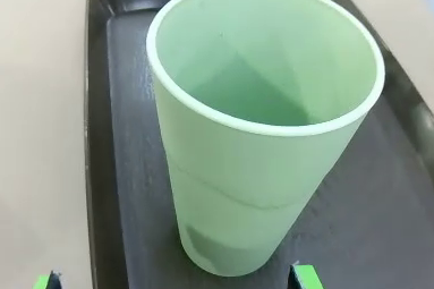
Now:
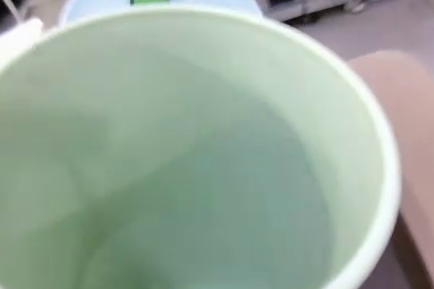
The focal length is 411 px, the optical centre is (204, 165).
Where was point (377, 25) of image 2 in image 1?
hidden
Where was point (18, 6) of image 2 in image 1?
out of view
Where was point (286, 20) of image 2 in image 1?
out of view
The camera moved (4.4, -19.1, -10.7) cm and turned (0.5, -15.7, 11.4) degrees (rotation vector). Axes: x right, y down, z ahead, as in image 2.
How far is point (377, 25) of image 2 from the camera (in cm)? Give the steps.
Match in image 1: hidden, so can't triangulate
Depth ≈ 189.1 cm
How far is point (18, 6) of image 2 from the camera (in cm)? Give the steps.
Match in image 1: out of view, so can't triangulate
Depth ≈ 322.3 cm
